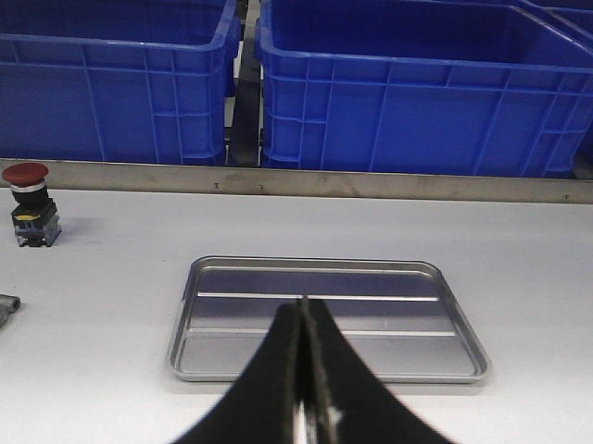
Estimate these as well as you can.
> Along the viewing direction, how far away is the spot at pixel (34, 65) in millimetres? A rough figure will do. Reply in plain English.
The depth is 491mm.
> Is the camera more than 700mm away from the spot at pixel (374, 222)? True or false?
false
> I want to know how far the spot at pixel (130, 141) is from the camera. Give it in millimetres. A rough figure will do. Reply in plain English.
Somewhere near 554mm.
> Which one is closer to the lens, the spot at pixel (530, 429) or the tray at (371, 314), in this image? Reply in plain English.
That's the spot at pixel (530, 429).
> The spot at pixel (470, 15) closer than the spot at pixel (291, 179)? True or false?
false
> how far away is the spot at pixel (221, 135) from the camera in this shot
Give it in millimetres. A rough figure will do. Reply in plain English.
582mm or so.
> how far between the spot at pixel (34, 65) and the tray at (371, 314)
Give it in millimetres. A rough figure will do. Reply in plain English.
About 433mm, straight-line.
